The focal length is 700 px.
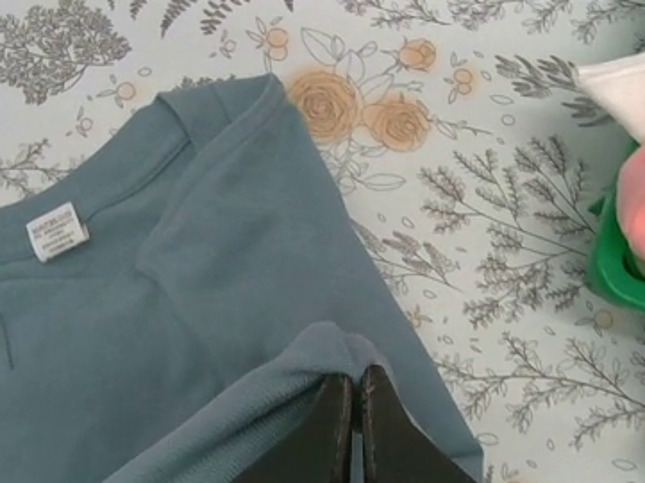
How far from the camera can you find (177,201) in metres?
0.35

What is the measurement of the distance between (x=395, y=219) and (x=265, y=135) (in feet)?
0.25

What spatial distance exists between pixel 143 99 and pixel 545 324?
0.753 feet

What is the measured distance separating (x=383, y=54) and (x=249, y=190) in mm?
100

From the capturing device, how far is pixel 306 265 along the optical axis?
1.097 feet

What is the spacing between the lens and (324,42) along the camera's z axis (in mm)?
368

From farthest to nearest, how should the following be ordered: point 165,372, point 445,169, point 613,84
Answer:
point 445,169 > point 165,372 > point 613,84

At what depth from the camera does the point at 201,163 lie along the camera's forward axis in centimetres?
34.9

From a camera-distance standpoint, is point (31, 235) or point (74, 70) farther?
point (74, 70)

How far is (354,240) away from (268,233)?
4.1 centimetres

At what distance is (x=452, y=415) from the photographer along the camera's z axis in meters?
0.32

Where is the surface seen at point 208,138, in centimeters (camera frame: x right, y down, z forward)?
(-5.6, -5.0, 35.5)

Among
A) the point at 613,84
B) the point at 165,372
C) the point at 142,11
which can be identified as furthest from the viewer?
the point at 142,11

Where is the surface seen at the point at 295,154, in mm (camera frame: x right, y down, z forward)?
(-13, -42, 349)

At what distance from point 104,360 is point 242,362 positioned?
0.226 ft

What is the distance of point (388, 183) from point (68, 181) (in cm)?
15.7

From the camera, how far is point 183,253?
1.115 ft

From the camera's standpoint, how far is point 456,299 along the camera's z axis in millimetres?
338

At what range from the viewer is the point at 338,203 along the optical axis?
0.34 meters

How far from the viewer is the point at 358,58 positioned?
366 mm

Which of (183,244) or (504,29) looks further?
(504,29)

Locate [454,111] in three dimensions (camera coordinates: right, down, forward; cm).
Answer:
(6.7, -6.6, 35.8)

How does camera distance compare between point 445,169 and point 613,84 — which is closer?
point 613,84
